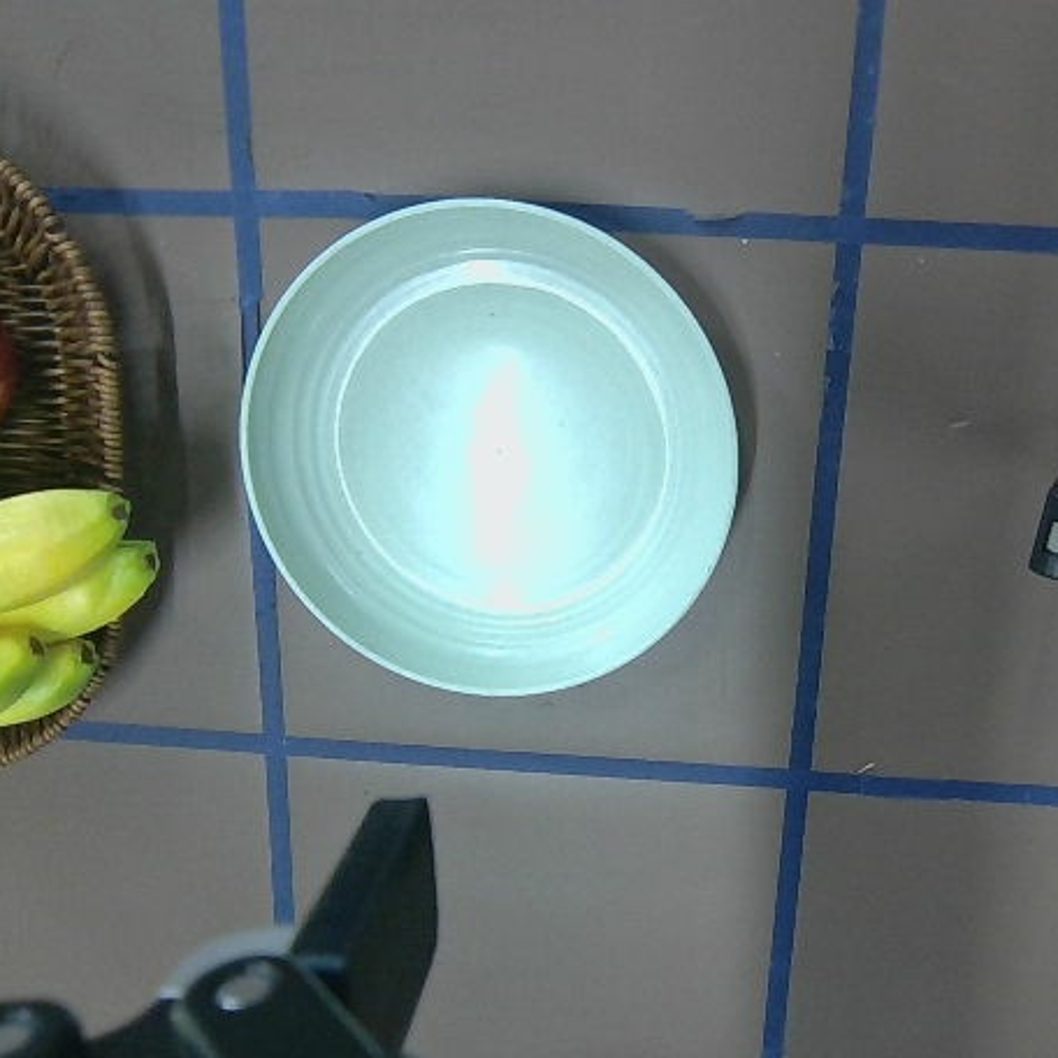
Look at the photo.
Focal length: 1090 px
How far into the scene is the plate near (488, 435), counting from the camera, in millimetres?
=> Estimated at 447 mm.
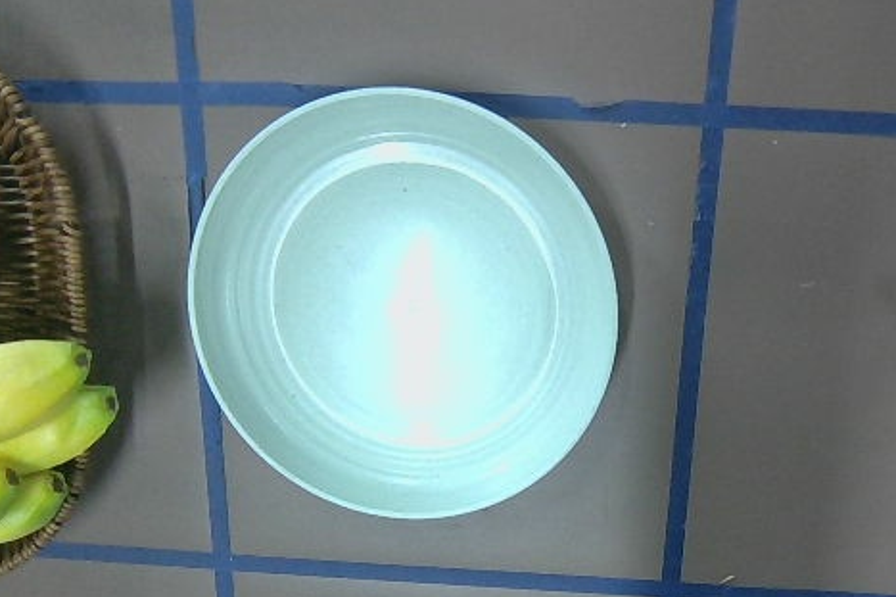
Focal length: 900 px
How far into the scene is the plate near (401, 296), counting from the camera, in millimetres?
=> Estimated at 429 mm.
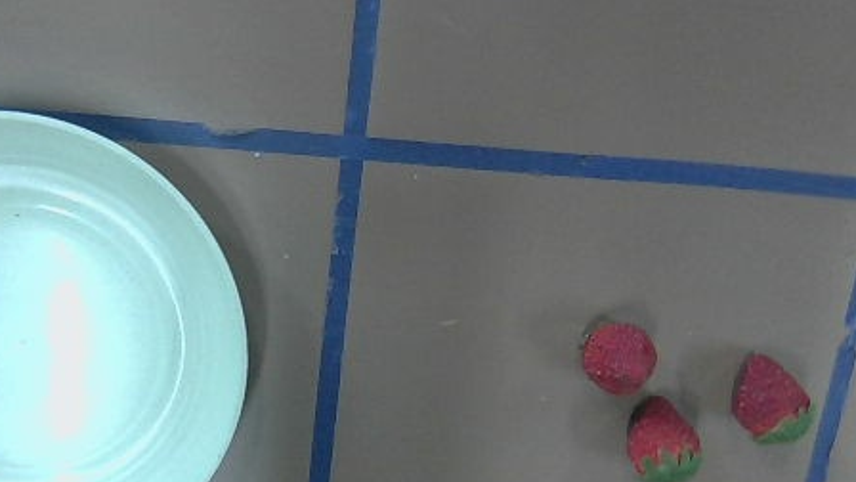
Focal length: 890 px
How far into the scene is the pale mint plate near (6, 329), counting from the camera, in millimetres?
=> Estimated at 391 mm.
